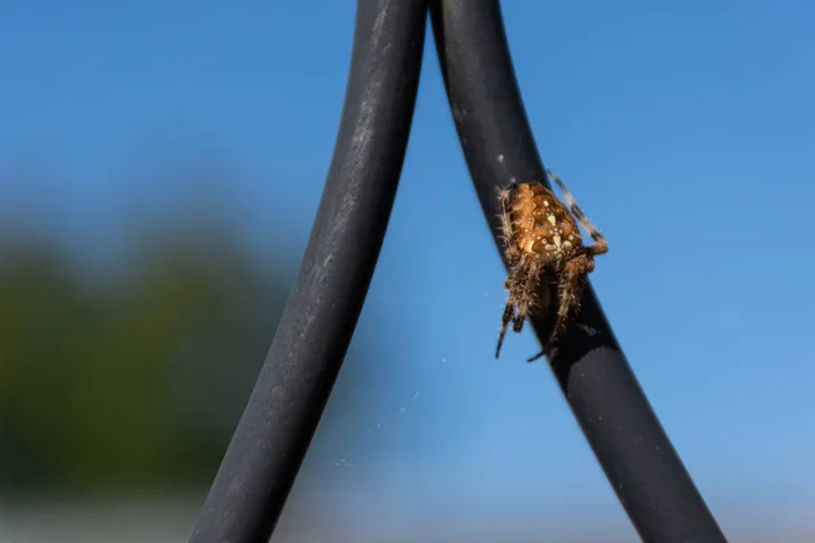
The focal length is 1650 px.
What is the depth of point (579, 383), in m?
0.20
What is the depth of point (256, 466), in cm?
19.8
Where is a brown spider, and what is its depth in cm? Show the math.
Position in the image: (544, 255)
Opposite edges: (544, 354), (549, 170)
Span in pixels = √((549 - 544)² + (354 - 170)²) = 184 px
True span ≈ 2.8 cm
Depth = focal length · true span / span in pixels = 1650 · 2.8 / 184 = 25.1 cm
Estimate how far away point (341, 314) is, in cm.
20.2
